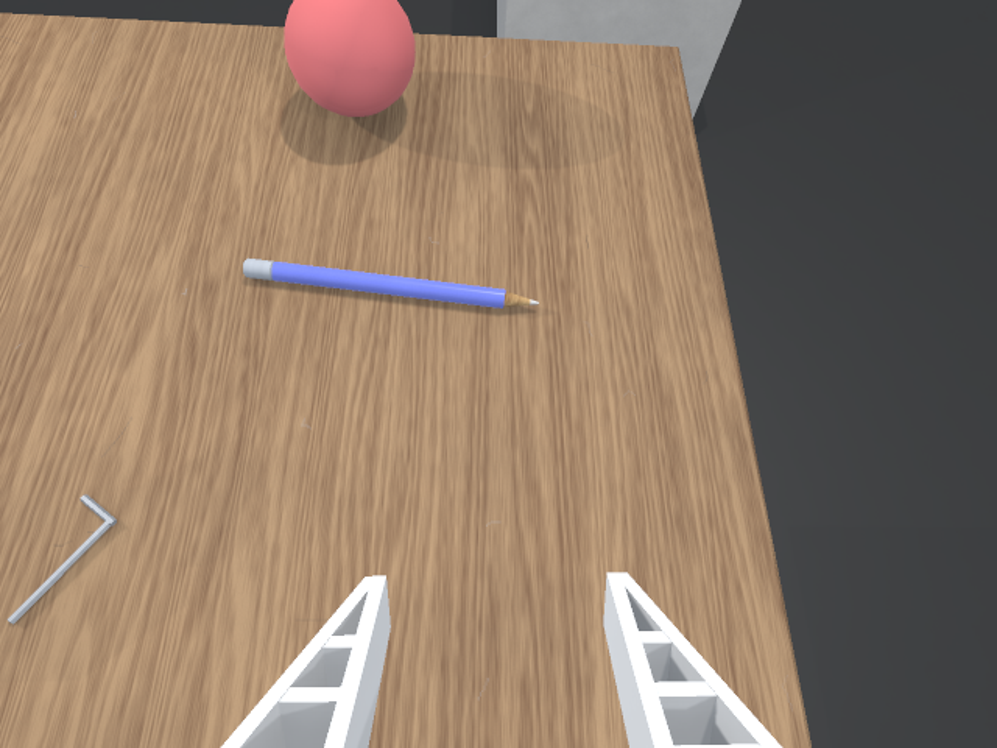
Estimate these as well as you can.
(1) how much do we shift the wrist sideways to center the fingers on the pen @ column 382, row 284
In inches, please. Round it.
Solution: Around 2 inches left.
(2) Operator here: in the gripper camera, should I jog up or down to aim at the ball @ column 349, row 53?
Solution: Camera frame says up.
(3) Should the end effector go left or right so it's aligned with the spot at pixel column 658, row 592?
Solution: Right, that's it.
